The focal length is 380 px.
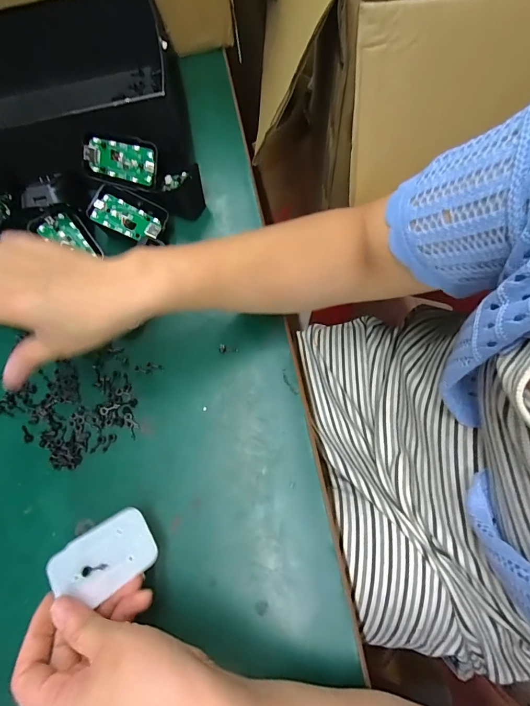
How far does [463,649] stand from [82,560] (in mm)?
349

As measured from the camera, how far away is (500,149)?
0.207 meters

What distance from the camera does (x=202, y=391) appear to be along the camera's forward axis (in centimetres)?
33.0

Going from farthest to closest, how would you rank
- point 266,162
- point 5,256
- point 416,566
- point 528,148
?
point 266,162 > point 416,566 > point 5,256 > point 528,148

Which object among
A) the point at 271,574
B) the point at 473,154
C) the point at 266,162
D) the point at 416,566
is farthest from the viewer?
the point at 266,162

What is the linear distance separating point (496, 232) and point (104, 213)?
32.5 centimetres

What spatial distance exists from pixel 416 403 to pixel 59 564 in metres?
0.337

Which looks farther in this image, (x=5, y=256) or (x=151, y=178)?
(x=151, y=178)

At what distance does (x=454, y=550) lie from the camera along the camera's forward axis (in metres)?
0.334

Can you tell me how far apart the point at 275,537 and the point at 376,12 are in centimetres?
39.1

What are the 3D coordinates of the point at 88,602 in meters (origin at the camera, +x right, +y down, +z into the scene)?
(-0.117, 0.164, 0.247)

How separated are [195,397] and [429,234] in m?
0.221

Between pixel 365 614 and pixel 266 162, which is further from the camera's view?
pixel 266 162

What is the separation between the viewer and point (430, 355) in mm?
413

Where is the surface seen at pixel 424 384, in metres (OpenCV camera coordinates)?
(0.164, 0.032, 0.387)

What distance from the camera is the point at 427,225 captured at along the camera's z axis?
24.2 cm

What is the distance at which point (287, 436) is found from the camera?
1.016ft

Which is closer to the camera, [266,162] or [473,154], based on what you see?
[473,154]

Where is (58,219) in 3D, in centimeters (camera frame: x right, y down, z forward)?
(-20.0, -13.0, 36.4)

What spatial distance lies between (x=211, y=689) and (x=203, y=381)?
0.205 metres

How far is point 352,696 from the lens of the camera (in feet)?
0.756

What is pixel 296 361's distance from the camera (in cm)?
33.9

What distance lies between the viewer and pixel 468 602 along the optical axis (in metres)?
0.338
